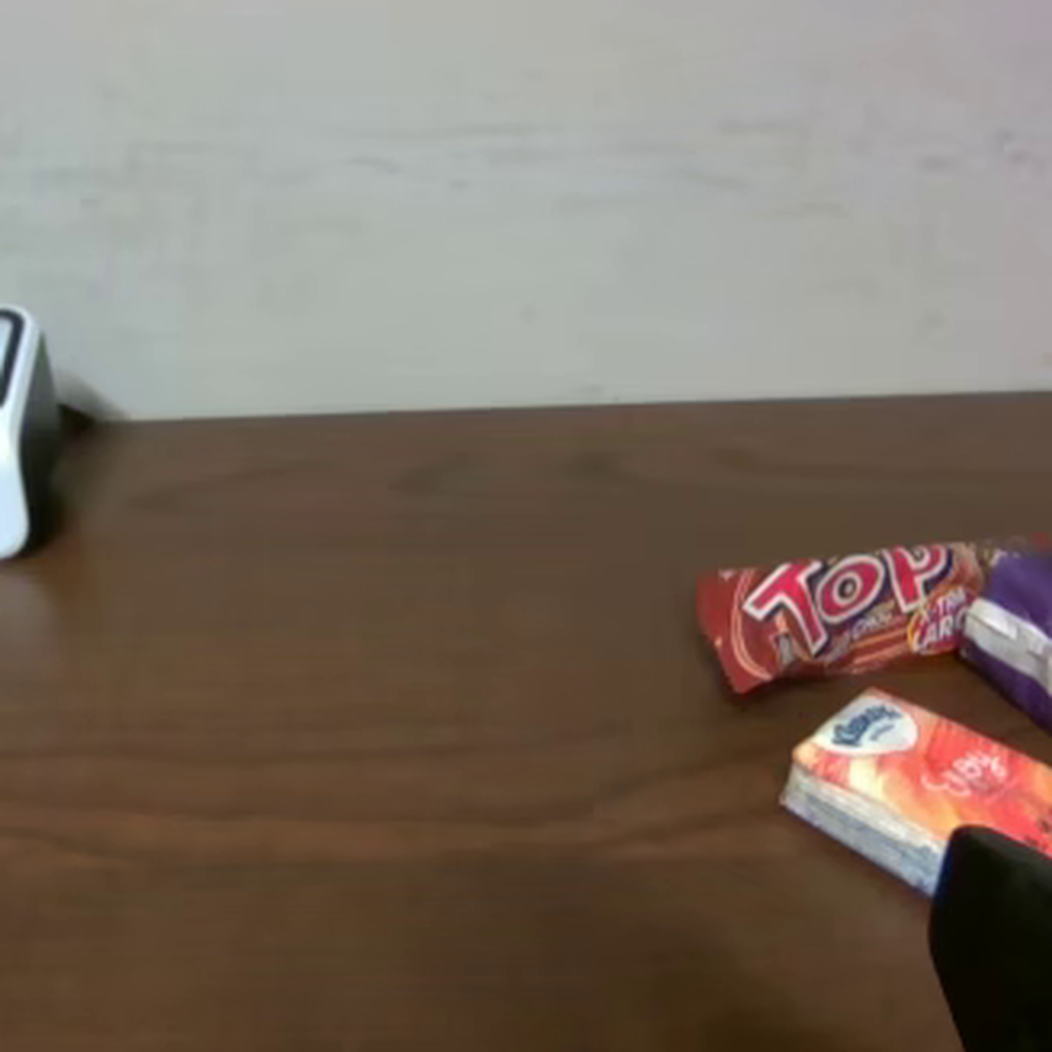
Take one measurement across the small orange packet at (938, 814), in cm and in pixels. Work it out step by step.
Actual size ≈ 5.0 cm
Endpoints: (905, 881), (978, 735)
Size in the image = √((978 - 905)² + (881 - 735)²) = 163 px
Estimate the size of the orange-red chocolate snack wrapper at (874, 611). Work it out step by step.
Actual size ≈ 10.0 cm
Endpoints: (703, 634), (974, 599)
Size in the image = √((974 - 703)² + (634 - 599)²) = 273 px
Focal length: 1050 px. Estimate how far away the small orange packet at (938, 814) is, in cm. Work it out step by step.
Depth = focal length × actual size / size in the image = 1050 × 5.0 / 163 = 32.2 cm
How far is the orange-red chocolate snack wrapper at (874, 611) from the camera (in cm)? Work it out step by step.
Depth = focal length × actual size / size in the image = 1050 × 10.0 / 273 = 38.5 cm
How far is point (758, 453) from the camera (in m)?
0.556
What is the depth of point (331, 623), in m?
0.432
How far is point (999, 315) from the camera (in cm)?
58.0
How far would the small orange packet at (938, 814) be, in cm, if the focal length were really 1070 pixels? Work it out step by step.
Depth = focal length × actual size / size in the image = 1070 × 5.0 / 163 = 32.8 cm
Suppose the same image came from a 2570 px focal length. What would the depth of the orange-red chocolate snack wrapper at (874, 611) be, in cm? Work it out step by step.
Depth = focal length × actual size / size in the image = 2570 × 10.0 / 273 = 94.1 cm
